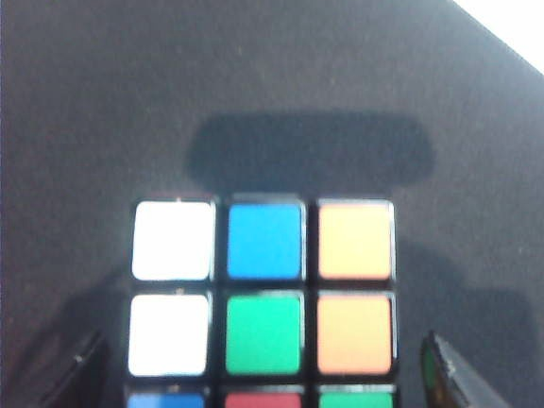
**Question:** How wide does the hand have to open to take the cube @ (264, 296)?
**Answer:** 1.6 cm

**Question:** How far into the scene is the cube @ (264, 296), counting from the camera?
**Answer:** Around 8.9 cm.

